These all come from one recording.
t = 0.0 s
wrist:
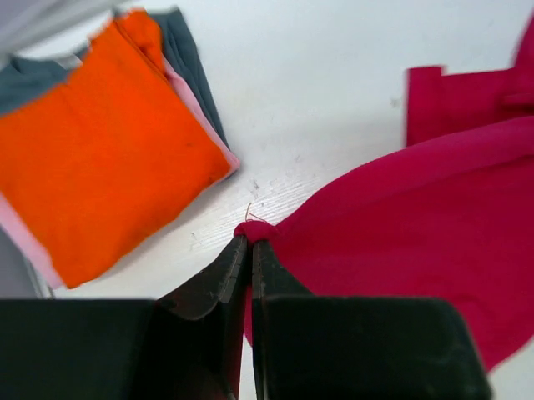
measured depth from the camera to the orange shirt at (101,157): 33.3 centimeters
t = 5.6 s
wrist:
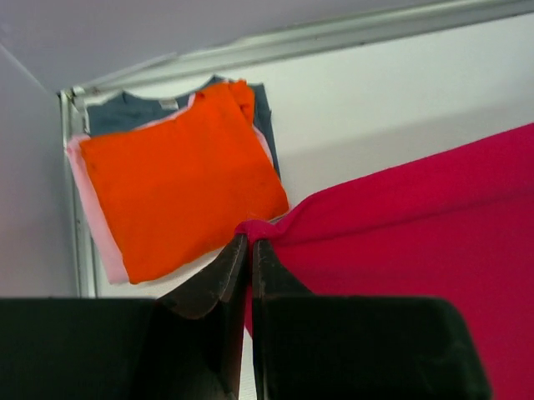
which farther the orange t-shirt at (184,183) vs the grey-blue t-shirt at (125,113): the grey-blue t-shirt
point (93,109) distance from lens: 49.8 centimeters
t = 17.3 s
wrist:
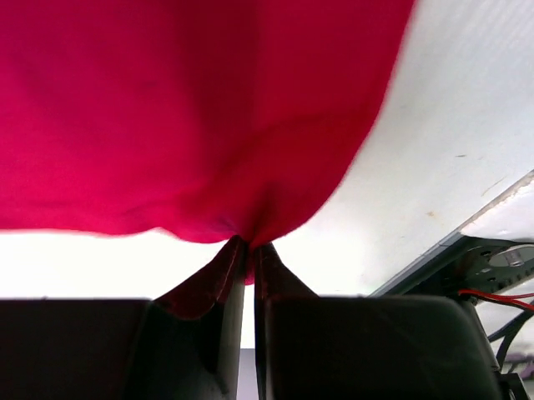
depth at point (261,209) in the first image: 39.0 centimeters
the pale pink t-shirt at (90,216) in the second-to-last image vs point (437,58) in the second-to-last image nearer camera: the pale pink t-shirt at (90,216) in the second-to-last image
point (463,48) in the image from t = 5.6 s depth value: 54.6 centimeters
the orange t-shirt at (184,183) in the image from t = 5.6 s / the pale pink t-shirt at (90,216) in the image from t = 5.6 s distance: 13.1 centimeters
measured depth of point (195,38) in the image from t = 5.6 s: 51.2 centimeters
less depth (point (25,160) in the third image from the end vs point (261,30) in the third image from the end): point (25,160) in the third image from the end
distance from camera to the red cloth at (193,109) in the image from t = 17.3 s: 12.1 centimeters
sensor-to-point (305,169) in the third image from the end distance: 38.7 centimeters
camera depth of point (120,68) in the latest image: 10.8 centimeters
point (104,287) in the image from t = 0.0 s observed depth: 40.2 centimeters
